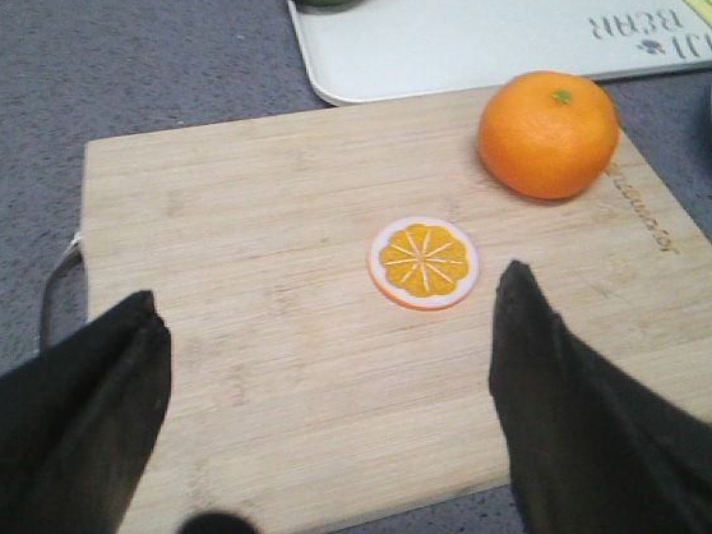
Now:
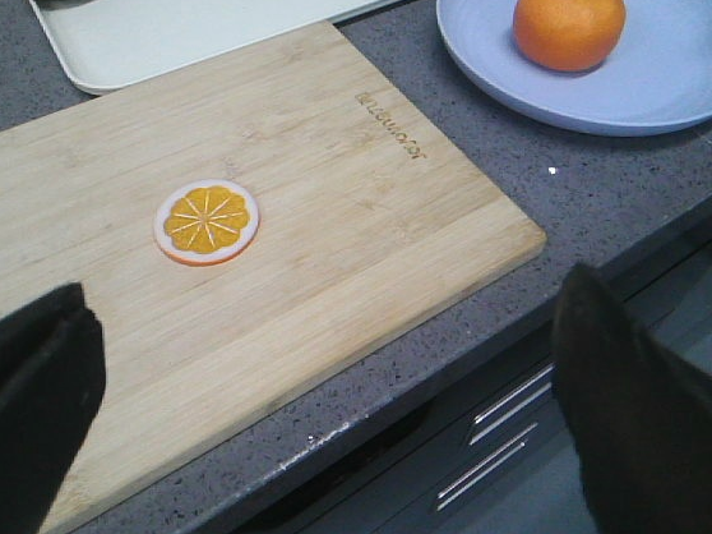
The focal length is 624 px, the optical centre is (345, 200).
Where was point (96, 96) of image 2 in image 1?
[333, 106]
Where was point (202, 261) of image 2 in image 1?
[412, 303]
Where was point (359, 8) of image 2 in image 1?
[613, 72]
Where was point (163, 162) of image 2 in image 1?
[388, 188]
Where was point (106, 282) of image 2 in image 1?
[314, 298]
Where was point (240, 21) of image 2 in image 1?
[482, 59]
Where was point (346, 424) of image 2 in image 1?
out of view
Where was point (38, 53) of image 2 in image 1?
[284, 52]
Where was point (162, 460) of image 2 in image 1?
[341, 510]
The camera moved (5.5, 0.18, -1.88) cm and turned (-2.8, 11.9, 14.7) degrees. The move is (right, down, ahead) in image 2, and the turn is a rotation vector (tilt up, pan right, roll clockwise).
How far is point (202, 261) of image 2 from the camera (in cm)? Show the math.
Match in image 1: (412, 303)
Lens distortion: small
Without the rotation = (412, 303) rotated by (2.8, -11.9, -14.7) degrees = (303, 268)
Parallax in x = 303 - 202 = 101 px
Pixels from centre = 303 - 345 = -42 px
Depth = (focal length × move right - pixels from centre × move ahead) / parallax = (624 × 5.5 - (-42) × (-1.88)) / 101 = (3432 - 78.96) / 101 = 3353.04 / 101 = 33.2 cm
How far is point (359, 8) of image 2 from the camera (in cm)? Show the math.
Match in image 1: (613, 72)
Lens distortion: small
Without the rotation = (613, 72) rotated by (2.8, -11.9, -14.7) degrees = (432, 3)
Parallax in x = 432 - 359 = 73 px
Pixels from centre = 432 - 345 = 87 px
Depth = (focal length × move right - pixels from centre × move ahead) / parallax = (624 × 5.5 - 87 × (-1.88)) / 73 = (3432 - (-163.56)) / 73 = 3595.56 / 73 = 49.3 cm
